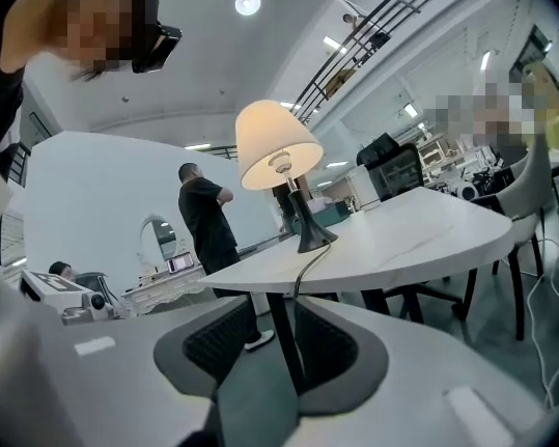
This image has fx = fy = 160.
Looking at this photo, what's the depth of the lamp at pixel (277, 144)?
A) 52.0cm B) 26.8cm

B)

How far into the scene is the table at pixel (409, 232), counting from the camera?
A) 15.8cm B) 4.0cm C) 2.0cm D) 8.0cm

A)

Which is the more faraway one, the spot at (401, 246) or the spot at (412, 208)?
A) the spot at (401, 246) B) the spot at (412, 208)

B)

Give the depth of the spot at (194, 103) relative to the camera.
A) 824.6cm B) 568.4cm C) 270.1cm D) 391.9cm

D)

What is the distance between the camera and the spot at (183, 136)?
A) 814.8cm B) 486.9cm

B)

